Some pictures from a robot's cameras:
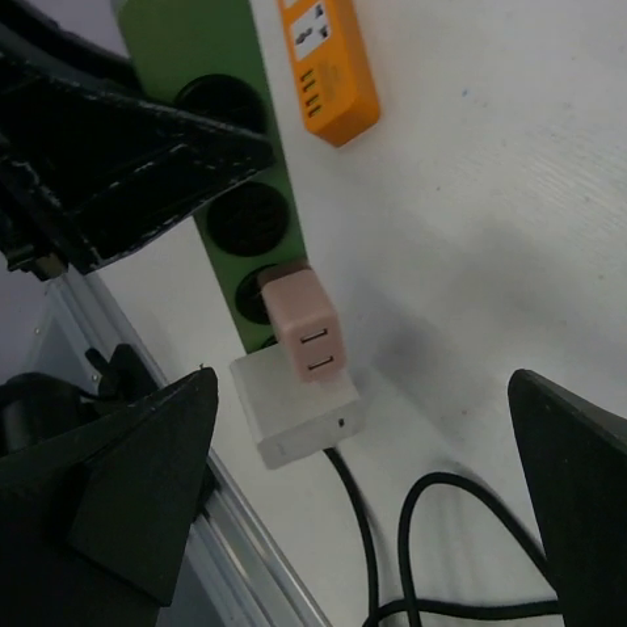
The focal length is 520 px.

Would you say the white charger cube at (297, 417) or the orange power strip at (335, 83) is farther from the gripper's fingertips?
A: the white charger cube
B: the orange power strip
B
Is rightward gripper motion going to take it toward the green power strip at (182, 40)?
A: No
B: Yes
A
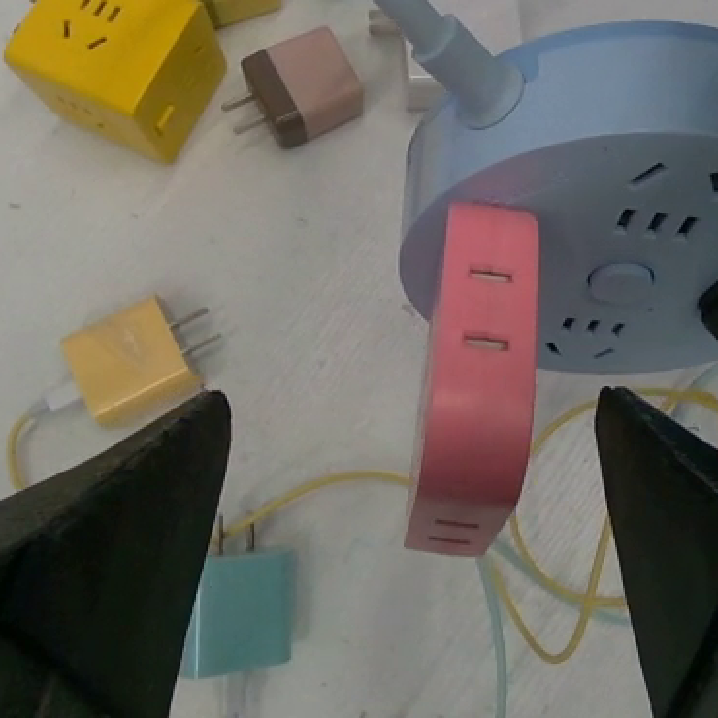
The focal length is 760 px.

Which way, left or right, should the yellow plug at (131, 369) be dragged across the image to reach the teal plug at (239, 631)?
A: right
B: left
A
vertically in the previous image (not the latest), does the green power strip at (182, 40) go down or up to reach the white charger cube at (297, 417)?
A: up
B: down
B
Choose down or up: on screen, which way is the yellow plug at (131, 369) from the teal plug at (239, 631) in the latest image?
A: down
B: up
B
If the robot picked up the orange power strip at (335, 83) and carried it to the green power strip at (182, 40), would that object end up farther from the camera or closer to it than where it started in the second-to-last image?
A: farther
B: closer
B
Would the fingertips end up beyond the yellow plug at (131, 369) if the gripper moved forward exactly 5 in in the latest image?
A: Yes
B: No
A
